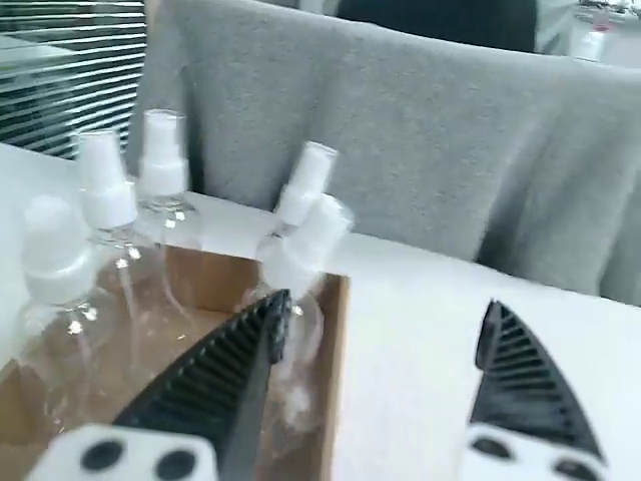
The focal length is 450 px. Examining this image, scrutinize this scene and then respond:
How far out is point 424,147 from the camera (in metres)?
0.447

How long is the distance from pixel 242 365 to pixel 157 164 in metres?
0.224

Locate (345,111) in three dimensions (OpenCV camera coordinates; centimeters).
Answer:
(1.5, -12.9, 45.2)

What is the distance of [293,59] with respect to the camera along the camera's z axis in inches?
18.01

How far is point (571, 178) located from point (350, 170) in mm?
216

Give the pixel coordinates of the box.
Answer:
(190, 276)

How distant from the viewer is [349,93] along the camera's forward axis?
0.445m

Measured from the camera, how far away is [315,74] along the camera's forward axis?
451 mm

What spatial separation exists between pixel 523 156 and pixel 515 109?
0.150 ft

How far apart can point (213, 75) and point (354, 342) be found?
323mm

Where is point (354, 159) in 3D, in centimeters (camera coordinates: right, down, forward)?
(2.5, -8.5, 47.2)

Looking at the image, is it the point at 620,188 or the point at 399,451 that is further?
the point at 620,188

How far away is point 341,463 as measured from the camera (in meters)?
0.286

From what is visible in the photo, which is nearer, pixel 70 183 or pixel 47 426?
pixel 47 426

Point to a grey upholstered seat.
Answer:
(421, 150)

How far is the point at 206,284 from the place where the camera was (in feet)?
1.197

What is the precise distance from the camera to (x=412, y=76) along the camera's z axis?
1.416ft

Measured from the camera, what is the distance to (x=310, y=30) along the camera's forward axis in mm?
447

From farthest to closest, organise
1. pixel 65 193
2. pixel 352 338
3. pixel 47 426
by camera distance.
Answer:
pixel 65 193, pixel 352 338, pixel 47 426
